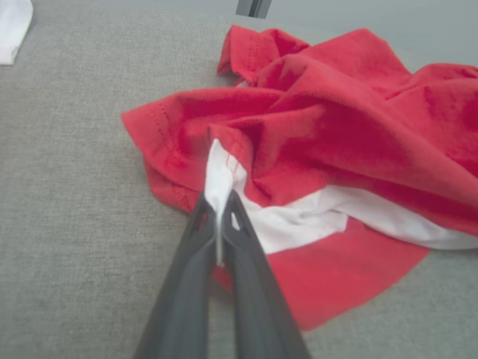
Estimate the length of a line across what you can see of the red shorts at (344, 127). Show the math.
Physical size ≈ 15.3 cm
Edges: (317, 44), (395, 281)
Apparent size = sqrt((395 - 317)^2 + (281 - 44)^2) = 250 px
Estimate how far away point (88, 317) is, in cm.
10.2
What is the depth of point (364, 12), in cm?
58.5
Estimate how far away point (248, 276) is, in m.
0.069
